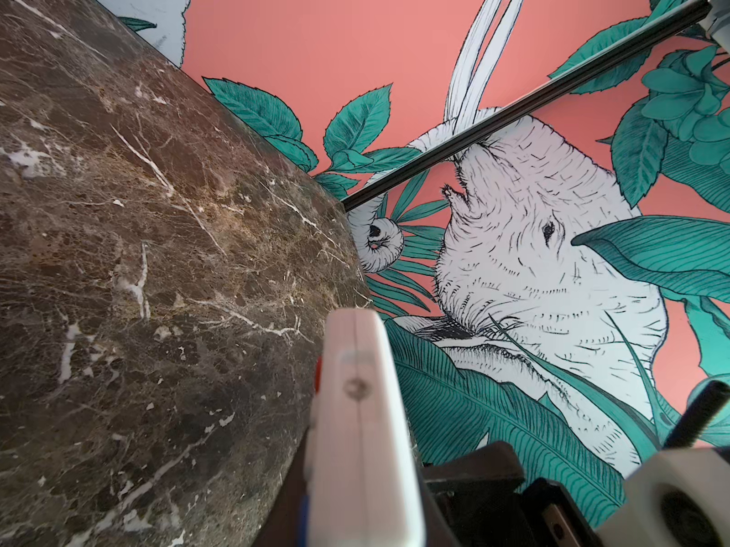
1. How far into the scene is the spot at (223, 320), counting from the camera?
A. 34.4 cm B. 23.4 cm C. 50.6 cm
A. 34.4 cm
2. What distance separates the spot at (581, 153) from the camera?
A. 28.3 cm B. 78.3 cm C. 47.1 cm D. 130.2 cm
B. 78.3 cm
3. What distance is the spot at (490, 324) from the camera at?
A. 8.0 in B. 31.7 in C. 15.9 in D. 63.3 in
B. 31.7 in
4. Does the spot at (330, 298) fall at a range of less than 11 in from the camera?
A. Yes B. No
B. No
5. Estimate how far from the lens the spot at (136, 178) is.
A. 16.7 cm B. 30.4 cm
B. 30.4 cm
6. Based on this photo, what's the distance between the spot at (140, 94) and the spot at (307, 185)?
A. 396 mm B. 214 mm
A. 396 mm
